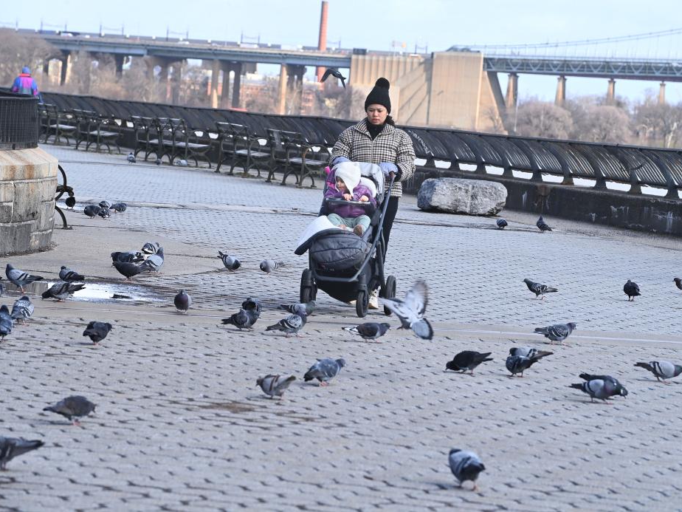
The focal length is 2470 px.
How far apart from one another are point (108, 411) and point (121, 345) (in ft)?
11.2

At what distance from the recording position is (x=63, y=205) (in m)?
33.8

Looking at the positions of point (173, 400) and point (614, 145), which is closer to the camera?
point (173, 400)

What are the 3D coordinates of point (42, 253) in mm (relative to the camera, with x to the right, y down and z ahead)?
(-2869, -21, 23748)

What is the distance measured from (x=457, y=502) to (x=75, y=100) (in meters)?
69.2

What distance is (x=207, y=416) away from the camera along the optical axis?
1253cm

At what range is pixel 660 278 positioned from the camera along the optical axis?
2773cm

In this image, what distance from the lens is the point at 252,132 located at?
61.0m

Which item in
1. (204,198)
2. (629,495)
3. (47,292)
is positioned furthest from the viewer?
(204,198)

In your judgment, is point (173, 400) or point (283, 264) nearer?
point (173, 400)

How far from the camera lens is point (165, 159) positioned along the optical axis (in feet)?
214

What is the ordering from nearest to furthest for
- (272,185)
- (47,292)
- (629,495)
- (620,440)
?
1. (629,495)
2. (620,440)
3. (47,292)
4. (272,185)

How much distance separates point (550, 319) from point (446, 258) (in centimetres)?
810

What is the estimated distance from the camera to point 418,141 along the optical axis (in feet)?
174

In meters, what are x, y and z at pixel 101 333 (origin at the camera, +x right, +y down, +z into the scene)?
(-1.49, 0.48, 15.42)

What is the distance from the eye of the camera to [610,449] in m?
12.4

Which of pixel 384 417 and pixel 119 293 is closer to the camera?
pixel 384 417

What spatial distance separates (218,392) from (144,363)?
4.33ft

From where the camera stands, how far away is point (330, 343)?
1717 centimetres

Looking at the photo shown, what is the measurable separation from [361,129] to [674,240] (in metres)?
17.8

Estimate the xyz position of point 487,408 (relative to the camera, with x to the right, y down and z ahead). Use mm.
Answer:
(818, 849, 13793)

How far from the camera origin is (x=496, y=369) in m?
16.1

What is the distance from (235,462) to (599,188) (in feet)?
109
